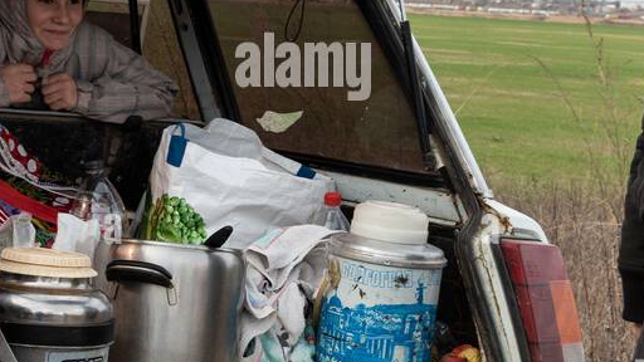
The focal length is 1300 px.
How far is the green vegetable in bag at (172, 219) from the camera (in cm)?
351.8
